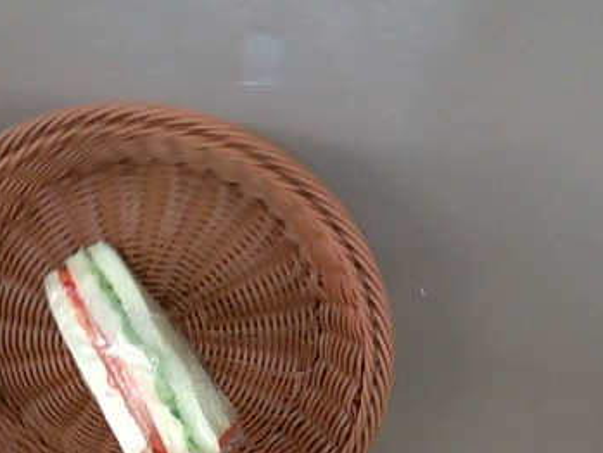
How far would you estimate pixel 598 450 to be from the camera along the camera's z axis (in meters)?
0.48

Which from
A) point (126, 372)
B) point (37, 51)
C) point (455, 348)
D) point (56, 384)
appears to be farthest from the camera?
point (455, 348)

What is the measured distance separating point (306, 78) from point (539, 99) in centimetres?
13.9

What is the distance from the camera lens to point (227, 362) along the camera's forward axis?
42.9 centimetres

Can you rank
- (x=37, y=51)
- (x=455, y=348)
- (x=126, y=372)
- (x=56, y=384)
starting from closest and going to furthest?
1. (x=126, y=372)
2. (x=37, y=51)
3. (x=56, y=384)
4. (x=455, y=348)

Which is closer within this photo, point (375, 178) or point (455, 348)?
point (375, 178)

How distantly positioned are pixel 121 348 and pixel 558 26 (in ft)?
1.02

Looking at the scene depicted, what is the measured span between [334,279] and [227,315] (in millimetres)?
75

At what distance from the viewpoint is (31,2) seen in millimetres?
378

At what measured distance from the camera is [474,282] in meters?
0.45

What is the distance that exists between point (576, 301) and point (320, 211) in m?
0.20

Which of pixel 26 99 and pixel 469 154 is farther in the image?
pixel 469 154

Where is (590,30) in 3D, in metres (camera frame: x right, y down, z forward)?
(0.165, -0.113, 0.413)

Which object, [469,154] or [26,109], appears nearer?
[26,109]

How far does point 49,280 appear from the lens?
0.38 m

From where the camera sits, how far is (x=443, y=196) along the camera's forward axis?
1.411 ft

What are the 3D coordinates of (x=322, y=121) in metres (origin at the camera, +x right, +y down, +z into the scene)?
(0.011, -0.063, 0.412)

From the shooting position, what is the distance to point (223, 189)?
403 millimetres

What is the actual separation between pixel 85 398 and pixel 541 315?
30.1 cm

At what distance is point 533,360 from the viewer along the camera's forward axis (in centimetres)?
46.4

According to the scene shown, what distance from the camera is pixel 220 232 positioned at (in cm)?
40.8

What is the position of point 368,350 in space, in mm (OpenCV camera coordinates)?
(37, 70, 389)

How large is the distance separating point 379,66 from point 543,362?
223 mm
